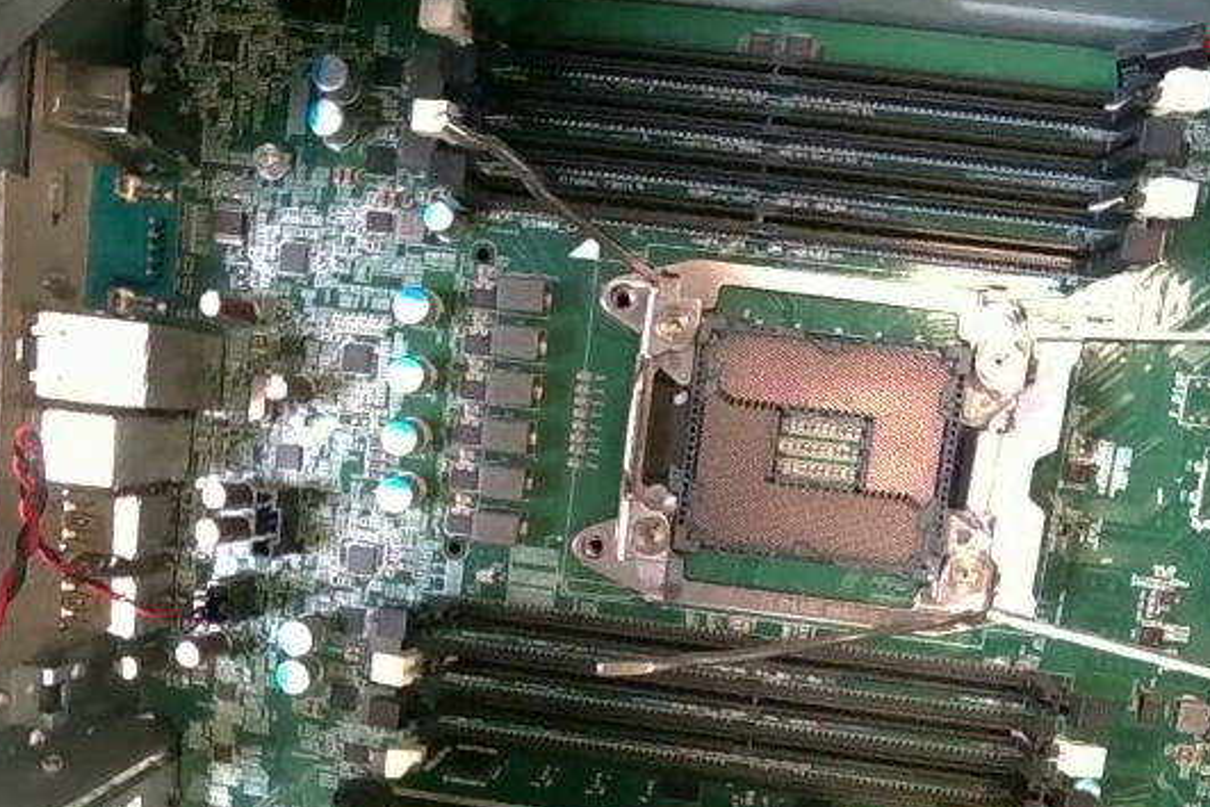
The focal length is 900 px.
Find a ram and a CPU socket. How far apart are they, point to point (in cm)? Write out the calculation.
Ram: at (725, 803), depth ≈ 19.4 cm
CPU socket: at (819, 436), depth ≈ 20.1 cm
Offset across the image ≈ 8.3 cm
Depth offset = 20.1 - 19.4 = 0.7 cm
Distance = √(offset across the image² + depth offset²) = √(8.3² + 0.7²) = 8.3 cm
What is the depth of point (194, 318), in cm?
20.5
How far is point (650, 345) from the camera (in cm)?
19.6
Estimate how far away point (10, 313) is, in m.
0.174
